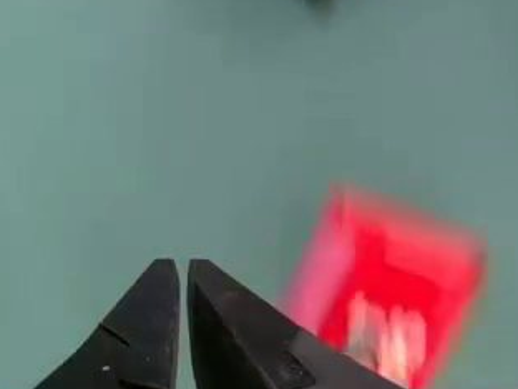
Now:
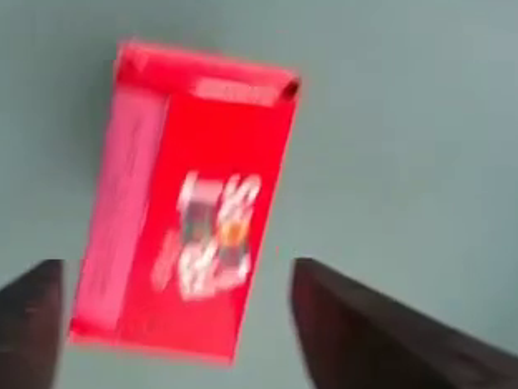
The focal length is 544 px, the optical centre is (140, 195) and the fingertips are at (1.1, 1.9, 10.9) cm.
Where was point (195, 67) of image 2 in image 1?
[390, 242]
